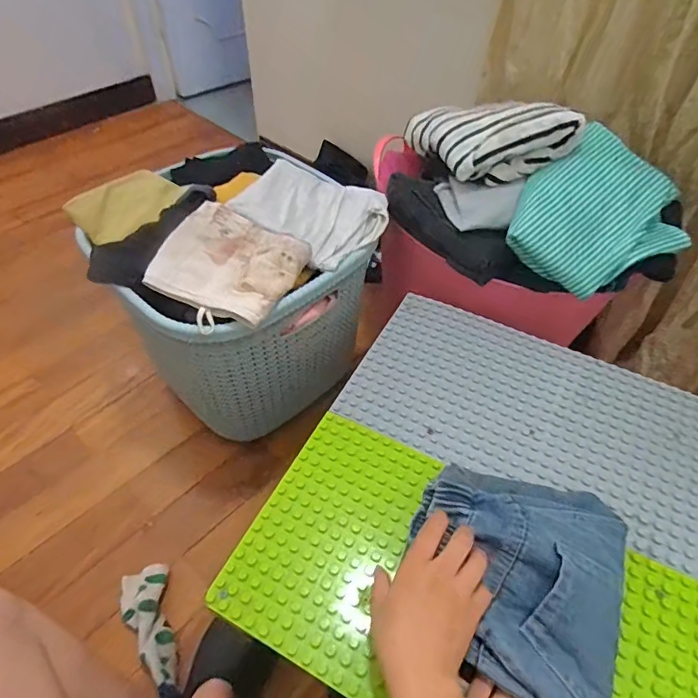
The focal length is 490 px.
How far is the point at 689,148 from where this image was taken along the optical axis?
0.693m

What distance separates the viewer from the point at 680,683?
17.50 inches

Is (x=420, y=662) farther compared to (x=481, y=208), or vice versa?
(x=481, y=208)

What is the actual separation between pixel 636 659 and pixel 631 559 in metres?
0.094

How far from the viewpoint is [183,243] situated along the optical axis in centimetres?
66.9

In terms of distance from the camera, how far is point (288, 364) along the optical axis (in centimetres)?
79.6

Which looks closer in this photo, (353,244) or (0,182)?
(353,244)

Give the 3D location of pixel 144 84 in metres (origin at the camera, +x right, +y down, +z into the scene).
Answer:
(-0.718, -0.931, 1.734)

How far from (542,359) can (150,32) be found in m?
1.733

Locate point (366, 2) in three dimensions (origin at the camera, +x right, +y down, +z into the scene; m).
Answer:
(0.039, -0.796, 1.133)

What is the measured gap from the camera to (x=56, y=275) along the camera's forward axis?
1.249 metres

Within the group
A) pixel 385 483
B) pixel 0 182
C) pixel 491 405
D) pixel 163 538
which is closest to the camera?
pixel 385 483

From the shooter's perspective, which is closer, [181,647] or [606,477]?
[606,477]

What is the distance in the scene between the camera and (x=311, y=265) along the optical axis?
714 millimetres

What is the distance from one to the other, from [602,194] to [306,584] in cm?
61.7

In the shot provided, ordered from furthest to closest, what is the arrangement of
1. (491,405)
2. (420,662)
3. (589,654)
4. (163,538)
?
(163,538) → (491,405) → (589,654) → (420,662)

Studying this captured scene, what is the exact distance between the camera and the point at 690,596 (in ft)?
1.614

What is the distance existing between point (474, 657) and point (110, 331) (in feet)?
3.218

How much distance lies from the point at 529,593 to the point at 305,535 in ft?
0.745

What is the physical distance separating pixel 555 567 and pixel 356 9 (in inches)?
47.93

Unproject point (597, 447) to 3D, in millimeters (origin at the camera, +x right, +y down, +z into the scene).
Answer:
(302, 119, 600)

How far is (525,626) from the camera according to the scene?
17.06 inches

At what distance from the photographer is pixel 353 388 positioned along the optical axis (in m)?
0.654
